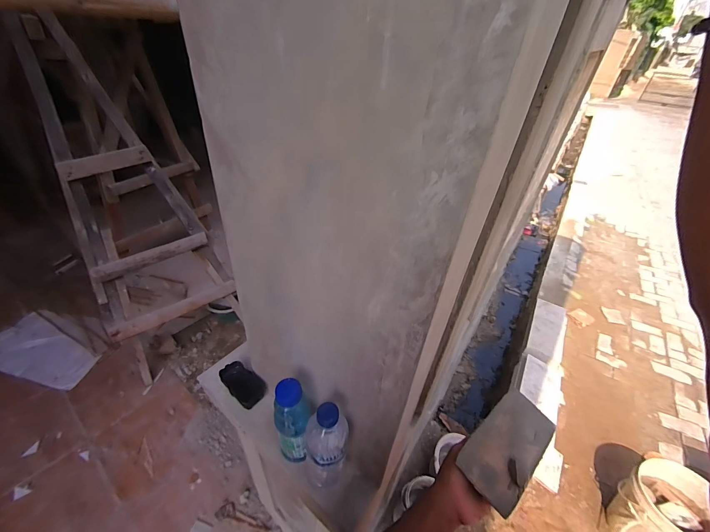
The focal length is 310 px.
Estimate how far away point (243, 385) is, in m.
0.670
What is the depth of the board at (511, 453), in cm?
44.1
